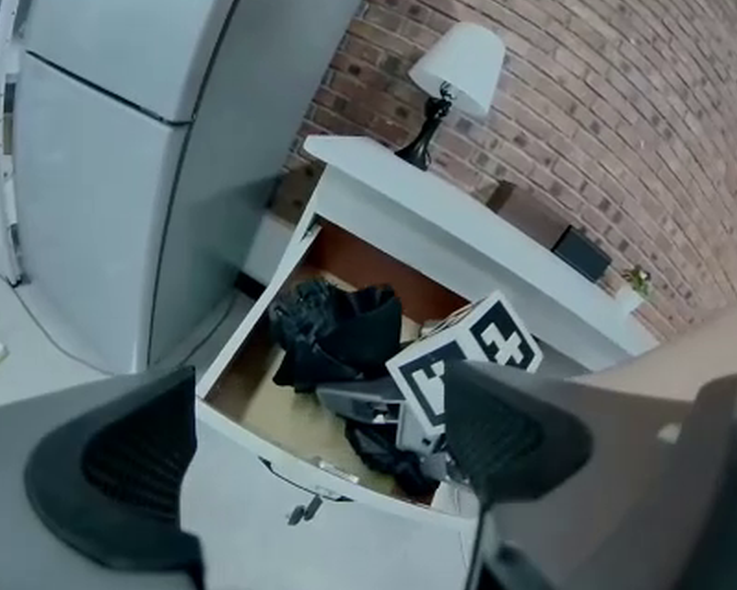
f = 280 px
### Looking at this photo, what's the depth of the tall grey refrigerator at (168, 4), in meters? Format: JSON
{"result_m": 0.158}

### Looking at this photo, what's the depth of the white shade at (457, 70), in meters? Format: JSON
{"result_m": 0.469}

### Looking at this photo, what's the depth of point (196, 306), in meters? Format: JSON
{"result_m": 0.740}

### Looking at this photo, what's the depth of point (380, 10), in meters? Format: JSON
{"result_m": 0.548}

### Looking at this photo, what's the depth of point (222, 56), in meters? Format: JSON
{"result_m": 0.243}

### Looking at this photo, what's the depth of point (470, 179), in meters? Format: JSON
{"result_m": 0.799}

